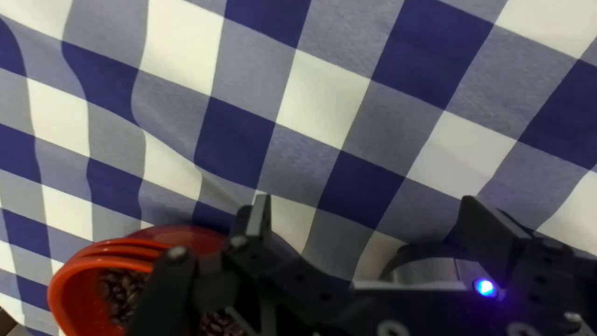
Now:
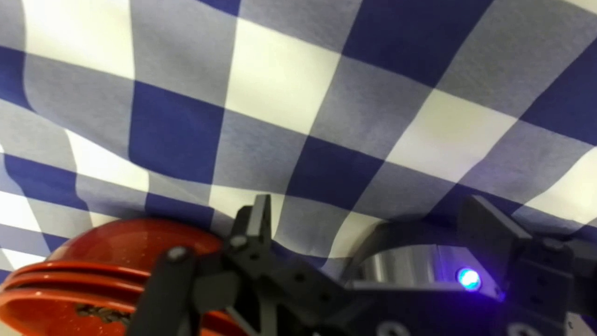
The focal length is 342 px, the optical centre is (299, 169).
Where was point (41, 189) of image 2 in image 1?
[108, 194]
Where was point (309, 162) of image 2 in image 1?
[340, 176]
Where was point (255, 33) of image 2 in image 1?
[307, 61]
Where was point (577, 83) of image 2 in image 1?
[561, 110]
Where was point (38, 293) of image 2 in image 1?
[103, 257]
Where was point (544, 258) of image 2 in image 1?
on the gripper
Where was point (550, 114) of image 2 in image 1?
[543, 137]
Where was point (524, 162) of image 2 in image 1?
[529, 183]
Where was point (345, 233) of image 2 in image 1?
[368, 254]
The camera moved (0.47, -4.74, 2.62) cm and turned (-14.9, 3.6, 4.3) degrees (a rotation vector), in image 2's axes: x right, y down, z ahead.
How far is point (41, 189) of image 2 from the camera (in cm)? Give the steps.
Match in image 1: (108, 194)
Lens distortion: small
Without the rotation = (108, 194) rotated by (14.9, -3.6, -4.3) degrees = (76, 120)
Parallax in y = 120 - 189 = -69 px
Pixels from centre = 120 - 169 = -49 px
Depth = (focal length × move down - pixels from centre × move ahead) / parallax = (342 × (-4.74) - (-49) × 2.62) / (-69) = (-1621.08 - (-128.38)) / (-69) = -1492.7 / (-69) = 21.6 cm
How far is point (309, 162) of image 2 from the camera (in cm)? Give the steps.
Match in image 1: (340, 176)
Lens distortion: small
Without the rotation = (340, 176) rotated by (14.9, -3.6, -4.3) degrees = (316, 83)
Parallax in y = 83 - 162 = -79 px
Pixels from centre = 83 - 169 = -86 px
Depth = (focal length × move down - pixels from centre × move ahead) / parallax = (342 × (-4.74) - (-86) × 2.62) / (-79) = (-1621.08 - (-225.32)) / (-79) = -1395.76 / (-79) = 17.7 cm
